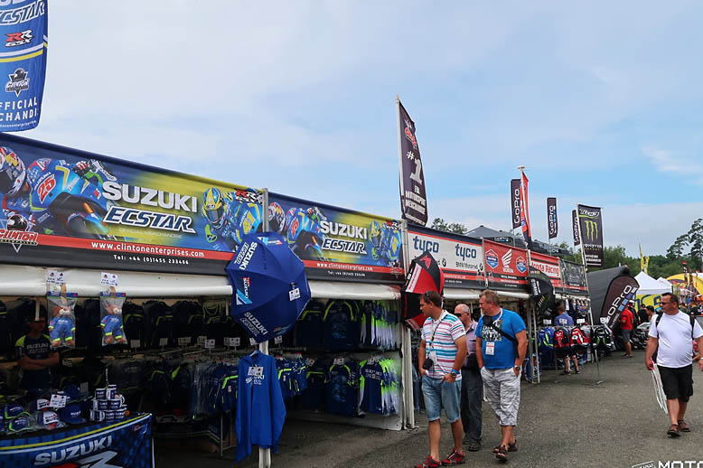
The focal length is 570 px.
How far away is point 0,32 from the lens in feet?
14.3

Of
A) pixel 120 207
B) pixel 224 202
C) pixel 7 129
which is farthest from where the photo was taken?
pixel 224 202

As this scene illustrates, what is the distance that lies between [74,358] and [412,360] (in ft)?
16.1

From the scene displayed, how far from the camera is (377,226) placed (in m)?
8.60

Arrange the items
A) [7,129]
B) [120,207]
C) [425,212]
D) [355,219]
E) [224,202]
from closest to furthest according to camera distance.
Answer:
[7,129], [120,207], [224,202], [355,219], [425,212]

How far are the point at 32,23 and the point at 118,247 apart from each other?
1.94m

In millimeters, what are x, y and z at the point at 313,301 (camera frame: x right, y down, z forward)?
(-618, 1081, 9111)

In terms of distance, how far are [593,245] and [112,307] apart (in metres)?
17.2

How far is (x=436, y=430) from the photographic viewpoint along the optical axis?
5978mm

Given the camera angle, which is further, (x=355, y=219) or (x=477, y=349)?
(x=355, y=219)

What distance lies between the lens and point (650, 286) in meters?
27.0

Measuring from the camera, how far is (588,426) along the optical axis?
791 centimetres

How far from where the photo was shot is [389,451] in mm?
7027

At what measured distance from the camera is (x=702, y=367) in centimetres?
708

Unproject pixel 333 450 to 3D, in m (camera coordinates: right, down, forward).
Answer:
(-0.23, 2.75, 7.23)

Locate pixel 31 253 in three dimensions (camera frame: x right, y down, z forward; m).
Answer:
(-2.53, 0.15, 4.41)

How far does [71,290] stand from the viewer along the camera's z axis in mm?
4596

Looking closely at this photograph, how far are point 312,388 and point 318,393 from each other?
131 millimetres

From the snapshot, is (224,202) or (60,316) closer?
(60,316)

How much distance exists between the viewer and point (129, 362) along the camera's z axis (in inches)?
276

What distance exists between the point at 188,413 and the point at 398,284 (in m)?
3.64

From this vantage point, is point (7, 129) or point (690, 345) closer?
point (7, 129)

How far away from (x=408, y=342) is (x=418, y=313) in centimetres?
47
